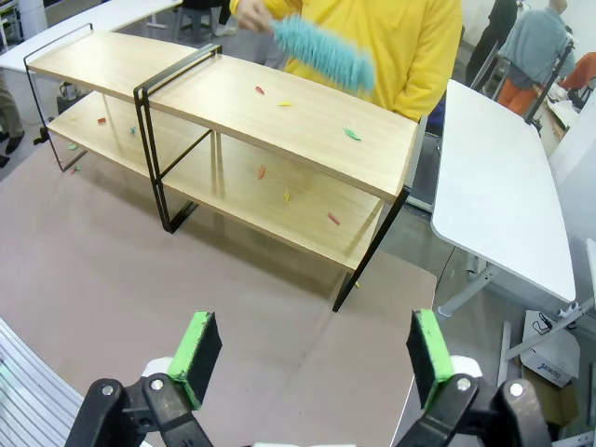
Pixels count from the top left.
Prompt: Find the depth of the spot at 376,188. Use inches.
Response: 15.9 inches.

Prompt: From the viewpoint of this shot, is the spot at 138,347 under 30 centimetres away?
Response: No.

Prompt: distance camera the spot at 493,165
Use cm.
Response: 109.9 centimetres.

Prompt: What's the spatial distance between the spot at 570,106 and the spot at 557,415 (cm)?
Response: 209.3 centimetres.

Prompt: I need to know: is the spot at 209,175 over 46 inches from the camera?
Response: No.

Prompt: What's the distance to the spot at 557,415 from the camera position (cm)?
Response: 124.6 centimetres.

